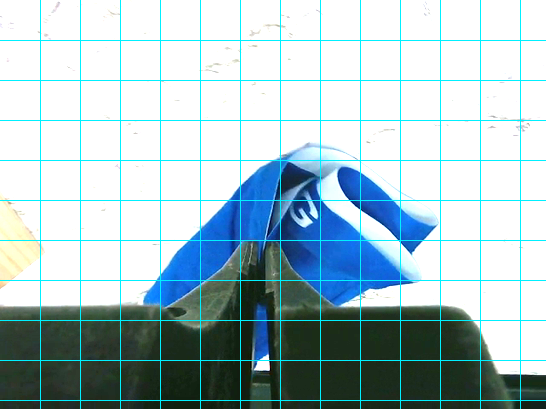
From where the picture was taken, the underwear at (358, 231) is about 17.5 centimeters away.
